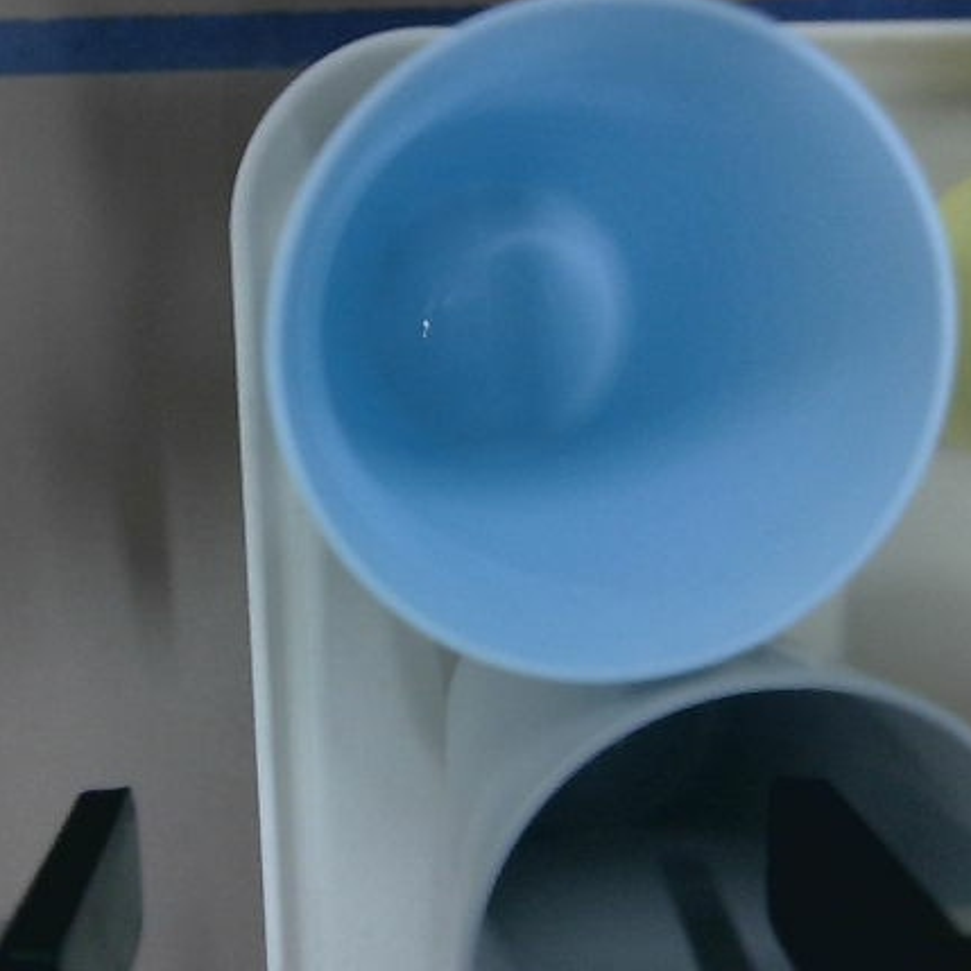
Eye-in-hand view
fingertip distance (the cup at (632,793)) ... 0.065 meters
